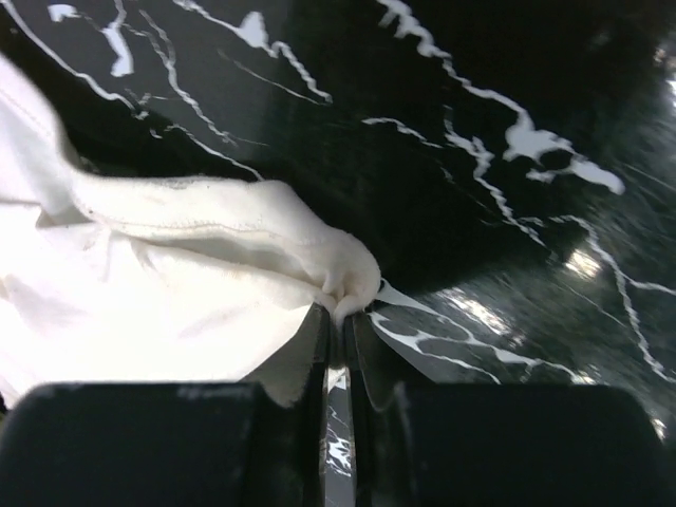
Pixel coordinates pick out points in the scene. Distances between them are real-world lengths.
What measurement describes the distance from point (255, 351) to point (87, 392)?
158 millimetres

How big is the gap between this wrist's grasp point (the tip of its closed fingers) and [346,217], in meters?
0.040

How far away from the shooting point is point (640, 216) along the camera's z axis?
90 mm

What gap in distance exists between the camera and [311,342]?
0.105 metres

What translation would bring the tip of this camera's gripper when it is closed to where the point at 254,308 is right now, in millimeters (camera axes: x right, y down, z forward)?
(-34, 1, 17)

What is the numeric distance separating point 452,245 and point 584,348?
0.161ft

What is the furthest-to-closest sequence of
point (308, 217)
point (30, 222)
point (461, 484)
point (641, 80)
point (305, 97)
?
point (30, 222)
point (308, 217)
point (305, 97)
point (641, 80)
point (461, 484)

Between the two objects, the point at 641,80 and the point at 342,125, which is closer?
the point at 641,80

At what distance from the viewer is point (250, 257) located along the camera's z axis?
152 millimetres

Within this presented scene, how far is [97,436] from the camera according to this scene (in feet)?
0.104

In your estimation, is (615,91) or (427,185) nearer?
(615,91)

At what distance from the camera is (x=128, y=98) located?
13.2 cm

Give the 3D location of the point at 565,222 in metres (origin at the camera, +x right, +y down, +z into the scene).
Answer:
(0.053, -0.008, 0.098)

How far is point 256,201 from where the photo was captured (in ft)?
0.443

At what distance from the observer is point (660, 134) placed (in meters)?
0.079

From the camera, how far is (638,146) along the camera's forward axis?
0.269 feet

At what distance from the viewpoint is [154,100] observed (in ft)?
0.422

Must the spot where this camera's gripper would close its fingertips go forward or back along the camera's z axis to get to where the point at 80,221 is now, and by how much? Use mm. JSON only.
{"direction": "forward", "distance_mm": 40}

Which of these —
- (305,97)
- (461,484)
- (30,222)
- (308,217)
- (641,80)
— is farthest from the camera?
(30,222)

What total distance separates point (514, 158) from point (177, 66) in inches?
3.73

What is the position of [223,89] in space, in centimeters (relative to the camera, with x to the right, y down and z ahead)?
(-3.3, -4.7, 11.5)

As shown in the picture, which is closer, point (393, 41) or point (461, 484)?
point (461, 484)

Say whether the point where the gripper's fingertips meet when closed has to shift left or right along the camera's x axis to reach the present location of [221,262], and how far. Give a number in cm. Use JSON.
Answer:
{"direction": "left", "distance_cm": 4.4}

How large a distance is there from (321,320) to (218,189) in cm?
5.7

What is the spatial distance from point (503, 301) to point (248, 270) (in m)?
0.088

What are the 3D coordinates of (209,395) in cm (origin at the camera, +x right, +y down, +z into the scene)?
(-1.1, 1.1, 3.4)

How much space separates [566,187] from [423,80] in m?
0.040
